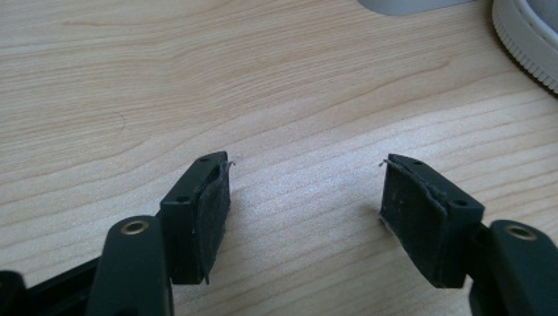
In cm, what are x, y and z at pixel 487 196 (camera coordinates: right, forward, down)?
(8.3, 11.3, 1.5)

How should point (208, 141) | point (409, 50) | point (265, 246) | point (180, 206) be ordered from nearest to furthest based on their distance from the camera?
1. point (180, 206)
2. point (265, 246)
3. point (208, 141)
4. point (409, 50)

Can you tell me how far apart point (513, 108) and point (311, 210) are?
0.372 ft

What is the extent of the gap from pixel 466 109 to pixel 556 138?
3.9cm

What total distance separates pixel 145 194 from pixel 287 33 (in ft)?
0.37

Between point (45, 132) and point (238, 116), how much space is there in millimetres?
84

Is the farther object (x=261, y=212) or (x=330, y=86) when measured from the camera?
(x=330, y=86)

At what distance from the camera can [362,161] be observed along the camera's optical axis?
4.71 inches

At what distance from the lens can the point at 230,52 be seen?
152 millimetres

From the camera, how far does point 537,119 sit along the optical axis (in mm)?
133

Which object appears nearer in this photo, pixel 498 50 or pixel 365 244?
pixel 365 244

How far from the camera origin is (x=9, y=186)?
0.363 ft

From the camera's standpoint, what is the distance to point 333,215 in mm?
108

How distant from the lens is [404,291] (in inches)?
3.72

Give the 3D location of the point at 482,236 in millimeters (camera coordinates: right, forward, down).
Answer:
(47, 65, 18)

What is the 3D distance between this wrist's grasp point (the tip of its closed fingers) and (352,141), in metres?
0.03

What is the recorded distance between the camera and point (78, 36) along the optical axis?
0.16m

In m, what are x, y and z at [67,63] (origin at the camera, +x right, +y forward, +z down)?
(-0.108, 0.145, -0.048)

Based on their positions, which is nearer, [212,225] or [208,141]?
[212,225]

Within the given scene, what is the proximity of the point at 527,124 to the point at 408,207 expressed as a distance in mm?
98

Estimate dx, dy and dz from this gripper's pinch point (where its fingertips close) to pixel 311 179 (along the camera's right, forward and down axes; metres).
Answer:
(0.003, 0.001, 0.001)

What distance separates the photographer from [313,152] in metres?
0.12

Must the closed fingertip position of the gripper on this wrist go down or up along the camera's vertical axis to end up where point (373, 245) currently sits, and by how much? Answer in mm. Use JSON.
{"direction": "down", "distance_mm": 24}

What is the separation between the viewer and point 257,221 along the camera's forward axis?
0.11m

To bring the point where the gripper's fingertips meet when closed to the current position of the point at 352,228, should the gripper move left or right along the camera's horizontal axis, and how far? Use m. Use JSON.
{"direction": "right", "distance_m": 0.017}

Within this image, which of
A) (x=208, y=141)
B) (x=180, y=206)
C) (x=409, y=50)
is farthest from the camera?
(x=409, y=50)

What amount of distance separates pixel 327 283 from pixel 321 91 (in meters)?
0.09
